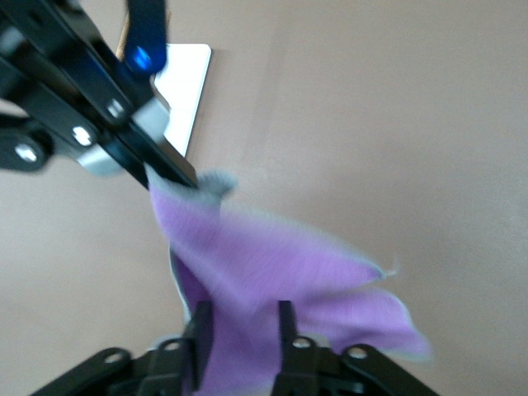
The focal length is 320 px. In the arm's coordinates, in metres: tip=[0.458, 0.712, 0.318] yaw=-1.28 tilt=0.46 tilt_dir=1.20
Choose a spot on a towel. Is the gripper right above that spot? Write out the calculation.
Towel: at (241, 259)
Spot straight below the gripper: (263, 307)
Error right in the picture: about -0.012 m
Error up in the picture: about 0.027 m
Picture right, in the arm's axes = (cos(yaw), sin(yaw)) = (cos(-1.28), sin(-1.28)) = (0.287, -0.958)
Picture up, in the arm's axes = (-sin(yaw), cos(yaw)) = (0.958, 0.287)
Move = error right * picture right + error up * picture up = -0.012 * (0.287, -0.958) + 0.027 * (0.958, 0.287) = (0.022, 0.019) m
New position = tip + move = (0.458, 0.712) + (0.022, 0.019) = (0.480, 0.731) m
Length of the move = sqrt(0.022^2 + 0.019^2) = 0.029 m
Lined up (within 0.02 m)? 0.029 >= 0.02, so no
